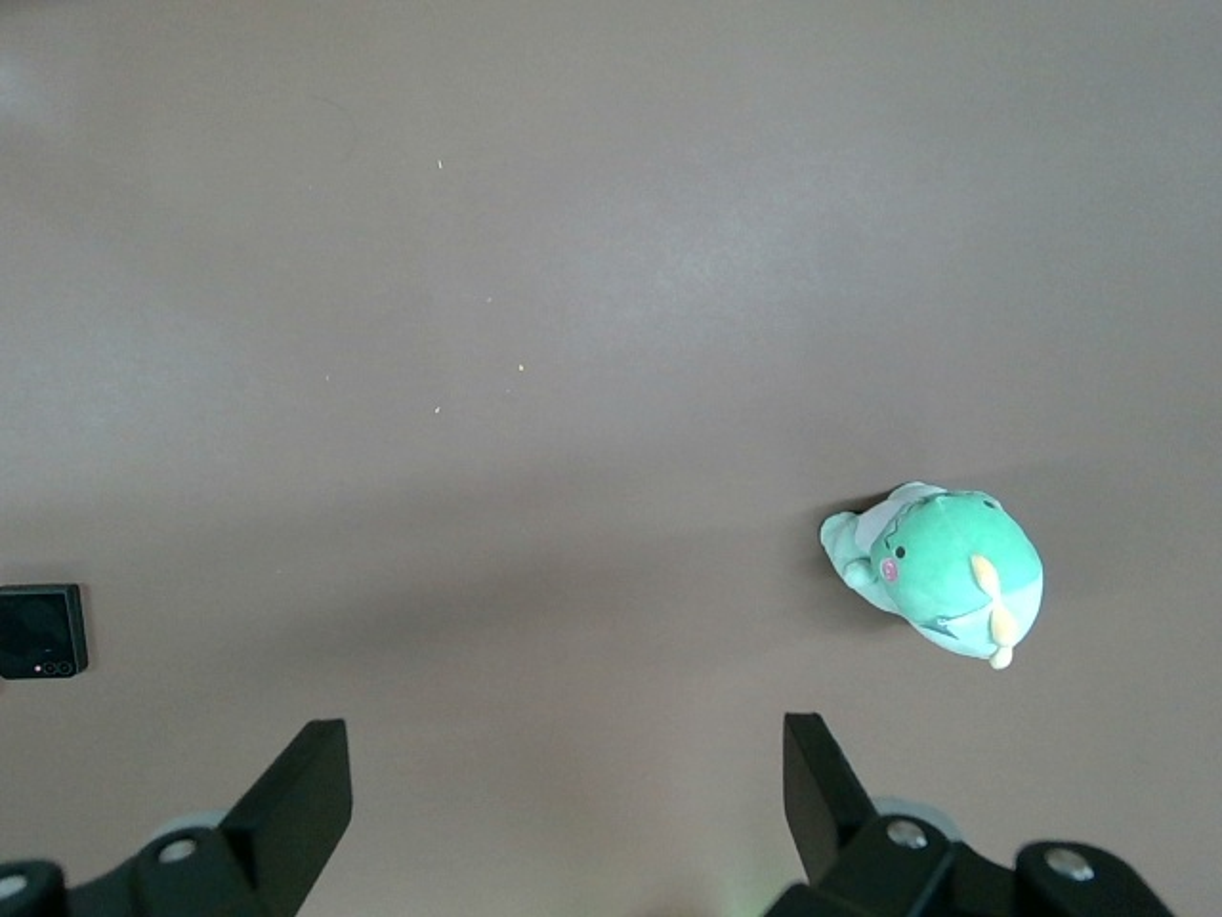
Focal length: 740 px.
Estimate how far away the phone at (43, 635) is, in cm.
68.5
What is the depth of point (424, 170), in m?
0.61
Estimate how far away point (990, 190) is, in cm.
60.9
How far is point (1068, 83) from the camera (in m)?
0.60
